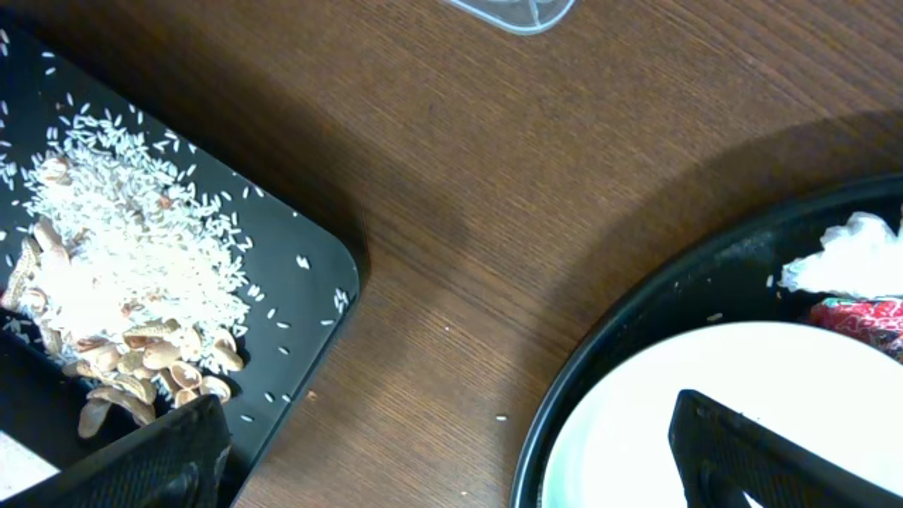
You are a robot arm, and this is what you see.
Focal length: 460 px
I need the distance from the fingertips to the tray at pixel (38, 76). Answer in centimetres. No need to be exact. 30 centimetres
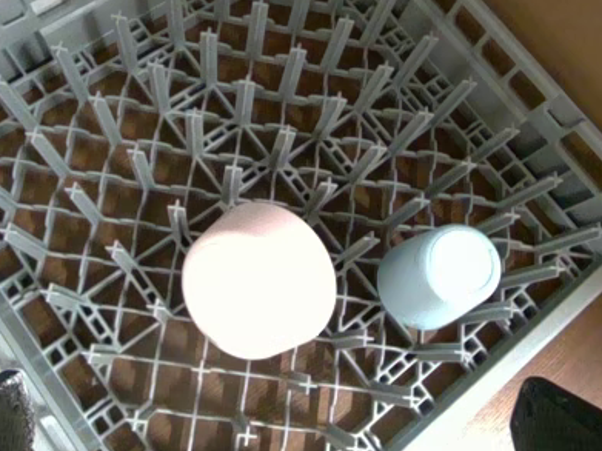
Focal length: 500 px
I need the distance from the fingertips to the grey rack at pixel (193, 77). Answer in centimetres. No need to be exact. 43 centimetres
